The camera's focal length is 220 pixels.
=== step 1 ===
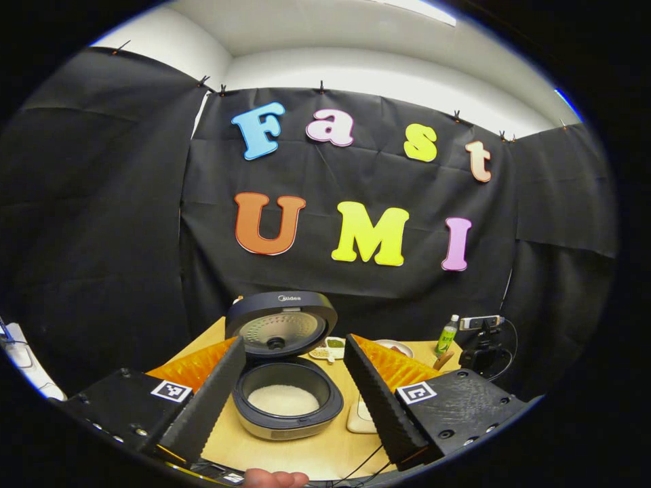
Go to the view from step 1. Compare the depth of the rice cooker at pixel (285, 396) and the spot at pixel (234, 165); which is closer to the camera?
The rice cooker at pixel (285, 396) is in front.
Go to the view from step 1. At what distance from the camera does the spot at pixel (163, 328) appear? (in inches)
Roughly 28.0 inches.
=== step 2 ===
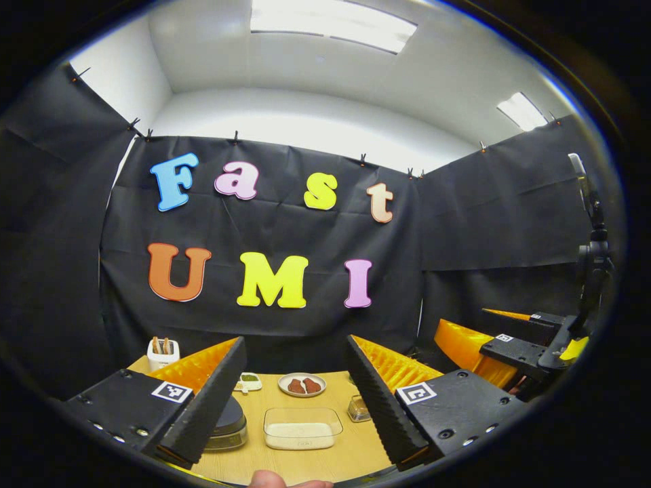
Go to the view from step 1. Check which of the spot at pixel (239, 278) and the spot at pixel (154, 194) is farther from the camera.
That would be the spot at pixel (239, 278).
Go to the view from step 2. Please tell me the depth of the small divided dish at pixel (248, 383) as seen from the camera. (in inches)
It's roughly 24.3 inches from the lens.
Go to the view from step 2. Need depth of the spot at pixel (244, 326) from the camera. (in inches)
The depth is 33.7 inches.
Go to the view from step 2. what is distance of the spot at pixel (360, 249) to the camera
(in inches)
Around 43.2 inches.
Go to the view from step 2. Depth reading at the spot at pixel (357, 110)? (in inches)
Depth: 67.7 inches.
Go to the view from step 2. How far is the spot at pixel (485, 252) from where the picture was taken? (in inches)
Roughly 36.0 inches from the viewpoint.
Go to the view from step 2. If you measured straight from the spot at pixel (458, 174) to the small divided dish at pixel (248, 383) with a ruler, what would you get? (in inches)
That's roughly 64.6 inches.
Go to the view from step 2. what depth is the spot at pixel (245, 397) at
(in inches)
Depth: 20.4 inches.
